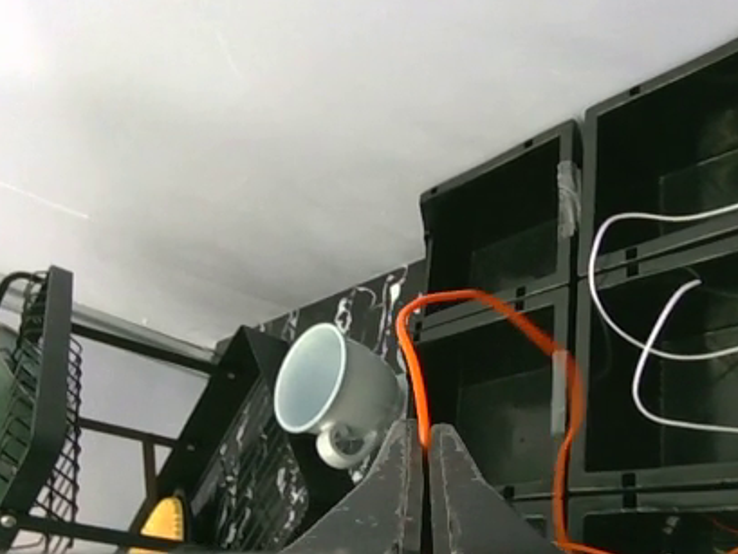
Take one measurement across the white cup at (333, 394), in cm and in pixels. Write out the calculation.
Real size ≈ 7.9 cm
Edges: (303, 432), (370, 350)
Size in the image = √((370 − 303)² + (432 − 350)²) = 106 px
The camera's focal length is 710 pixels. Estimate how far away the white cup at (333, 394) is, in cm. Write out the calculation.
Distance from the camera = focal length × real size / size in the image = 710 × 7.9 / 106 = 52.9 cm
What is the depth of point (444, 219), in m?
0.55
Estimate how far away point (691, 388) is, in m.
0.41
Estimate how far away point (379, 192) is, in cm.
55.3
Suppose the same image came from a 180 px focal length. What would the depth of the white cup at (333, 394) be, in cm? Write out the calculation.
Distance from the camera = focal length × real size / size in the image = 180 × 7.9 / 106 = 13.4 cm
